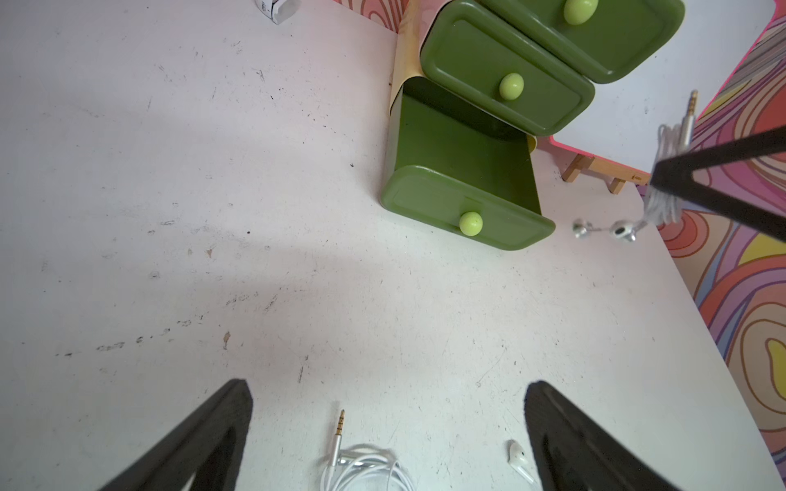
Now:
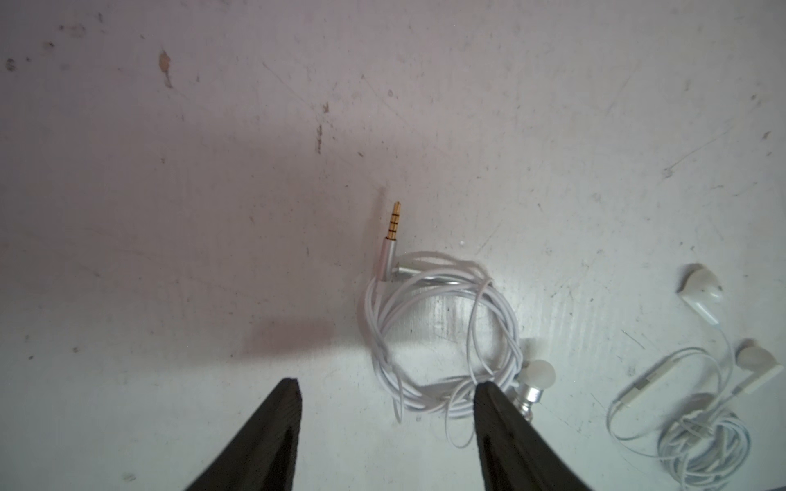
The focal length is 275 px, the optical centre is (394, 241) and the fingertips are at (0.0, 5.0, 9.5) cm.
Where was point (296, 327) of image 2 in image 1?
out of view
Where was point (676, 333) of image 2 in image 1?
out of view
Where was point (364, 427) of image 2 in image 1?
out of view
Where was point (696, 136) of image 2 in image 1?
[485, 364]
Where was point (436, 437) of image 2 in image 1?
out of view
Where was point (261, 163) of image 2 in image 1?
[265, 390]
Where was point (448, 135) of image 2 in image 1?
[368, 369]
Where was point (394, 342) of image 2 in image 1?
out of view
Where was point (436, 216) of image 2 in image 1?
[363, 418]
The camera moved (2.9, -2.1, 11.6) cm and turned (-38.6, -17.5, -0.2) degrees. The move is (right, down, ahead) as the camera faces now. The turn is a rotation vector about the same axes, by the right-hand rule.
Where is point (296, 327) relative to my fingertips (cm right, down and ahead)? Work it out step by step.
In image 1: out of view, so can't triangulate
Depth ~ 12.1 cm
Right of the camera ~ -4.3 cm
Down from the camera ~ 3.6 cm
Offset = (right, down, depth) - fingertips = (-4.3, 3.6, 12.1) - (0.0, 5.0, 9.5) = (-4.3, -1.4, 2.6) cm
If I closed now, would that point be between the fingertips? no
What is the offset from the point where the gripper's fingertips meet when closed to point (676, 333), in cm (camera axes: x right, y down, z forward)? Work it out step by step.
In image 1: out of view, so can't triangulate
Depth ~ 15.2 cm
Right of the camera ~ 15.7 cm
Down from the camera ~ 4.8 cm
Offset = (right, down, depth) - fingertips = (15.7, 4.8, 15.2) - (0.0, 5.0, 9.5) = (15.7, -0.2, 5.7) cm
If I closed now, would that point be between the fingertips? no
